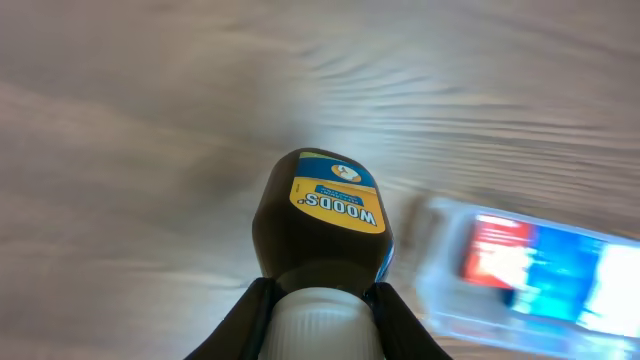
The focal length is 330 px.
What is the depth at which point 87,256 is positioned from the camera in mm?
370

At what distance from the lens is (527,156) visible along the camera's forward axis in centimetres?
39.9

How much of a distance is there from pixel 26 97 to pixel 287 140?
277 millimetres

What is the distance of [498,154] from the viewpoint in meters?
0.40

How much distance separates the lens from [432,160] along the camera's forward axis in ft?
1.27

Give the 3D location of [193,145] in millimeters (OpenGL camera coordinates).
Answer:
(-143, 40, -361)

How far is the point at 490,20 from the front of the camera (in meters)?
0.37

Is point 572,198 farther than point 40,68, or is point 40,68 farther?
point 572,198

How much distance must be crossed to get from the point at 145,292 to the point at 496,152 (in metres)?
0.45

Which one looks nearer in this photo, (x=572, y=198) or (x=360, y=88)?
(x=360, y=88)

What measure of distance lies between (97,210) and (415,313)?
40.3cm

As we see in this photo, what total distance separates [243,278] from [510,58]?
0.41m

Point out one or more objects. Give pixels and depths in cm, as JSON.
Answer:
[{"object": "container", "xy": [440, 275], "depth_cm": 41.3}, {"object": "dark brown bottle", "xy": [322, 214], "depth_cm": 10.6}]

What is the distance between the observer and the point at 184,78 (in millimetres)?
350

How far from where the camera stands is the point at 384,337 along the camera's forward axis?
7.5cm

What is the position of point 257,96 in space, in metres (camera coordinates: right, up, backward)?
(-0.071, 0.094, -0.359)

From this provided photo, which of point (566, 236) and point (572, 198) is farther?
point (572, 198)

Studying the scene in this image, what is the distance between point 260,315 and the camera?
7.7 centimetres
